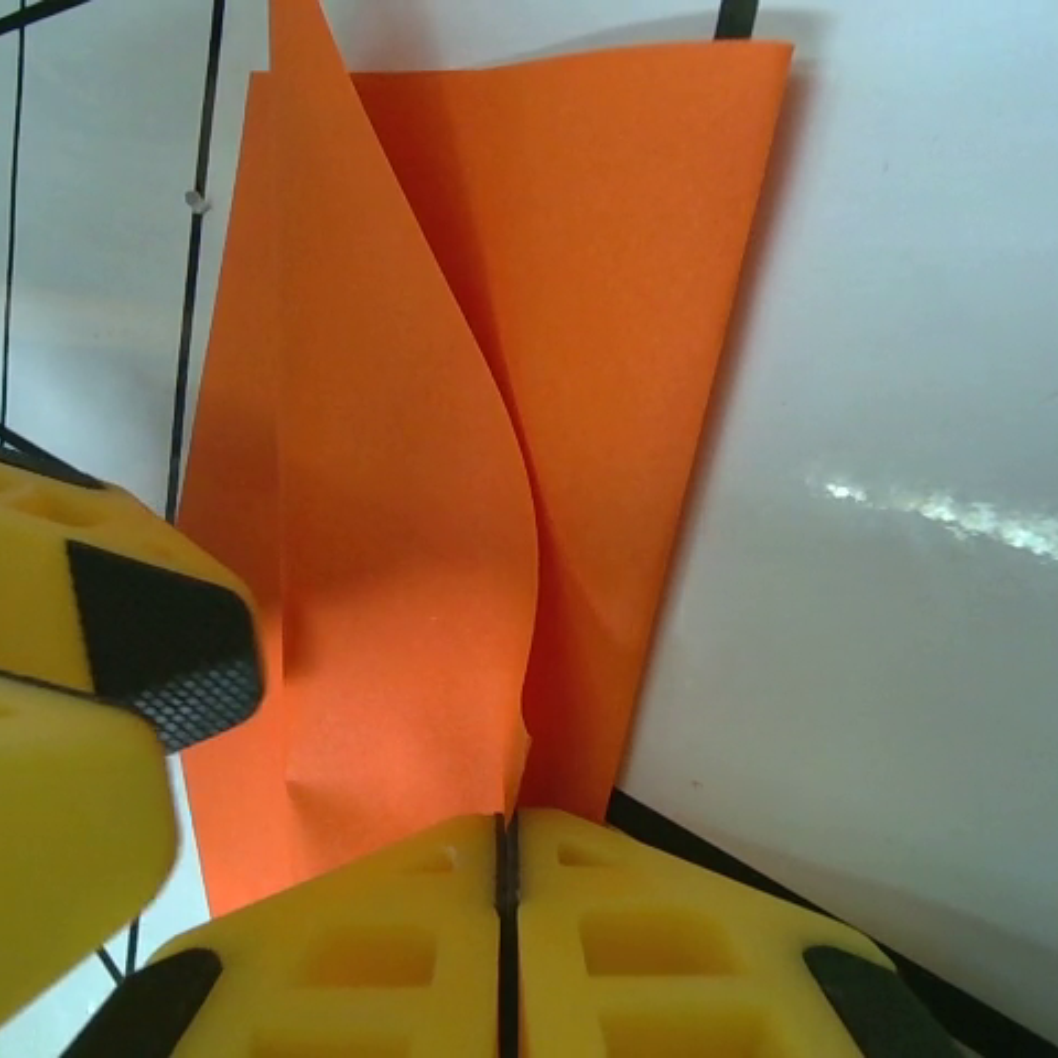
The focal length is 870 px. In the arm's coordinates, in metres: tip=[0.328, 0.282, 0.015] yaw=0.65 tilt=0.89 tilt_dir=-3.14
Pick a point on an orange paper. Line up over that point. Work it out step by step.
Orange paper: at (532, 225)
Spot straight below the gripper: (510, 859)
Gap right in the picture ≈ 0.006 m
Gap up in the picture ≈ 0.066 m
Picture right, in the arm's axes = (cos(yaw), sin(yaw)) = (cos(0.65), sin(0.65)) = (0.796, 0.605)
Picture up, in the arm's axes = (-sin(yaw), cos(yaw)) = (-0.605, 0.796)
Move = gap right × picture right + gap up × picture up = 0.006 × (0.796, 0.605) + 0.066 × (-0.605, 0.796) = (-0.035, 0.056) m
New position = tip + move = (0.328, 0.282) + (-0.035, 0.056) = (0.293, 0.338) m
Distance to move = √((-0.035)² + 0.056²) = 0.066 m
Lined up to begin with (within 0.02 m)? 0.066 ≥ 0.02, so no
